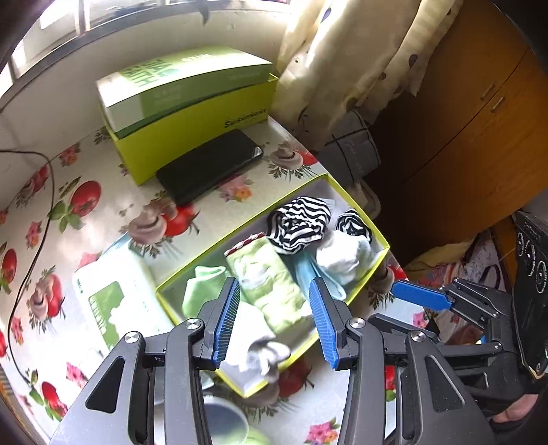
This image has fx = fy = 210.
Point (450, 276) vs the black phone at (209, 168): is the first one nearer the camera? Format: JSON

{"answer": false}

The shallow yellow-green box at (368, 274) vs the tissue pack at (113, 294): is the first one nearer the camera? Format: JSON

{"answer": false}

Point (358, 157) vs point (140, 134): is the first one nearer the camera? Format: JSON

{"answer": false}

The black-and-white striped sock at (300, 226) vs point (209, 214): is the first one nearer the camera? Format: JSON

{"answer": true}

Find the depth of the white sock at (343, 257). (in cm) A rough figure will do. Format: JSON

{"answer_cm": 23}

What is the Euclidean distance between the rolled light green towel at (267, 284) and point (140, 134) in cm? A rough figure will do. Format: JSON

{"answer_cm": 23}

Not the pixel distance, the real one: how far is the black-and-white striped sock at (300, 226) from the white sock at (343, 257) in cm? A rough figure will do. Format: JSON

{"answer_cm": 6}

In this image, is the rolled light green towel at (267, 284) over 43 centimetres away from the camera? Format: JSON

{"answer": false}

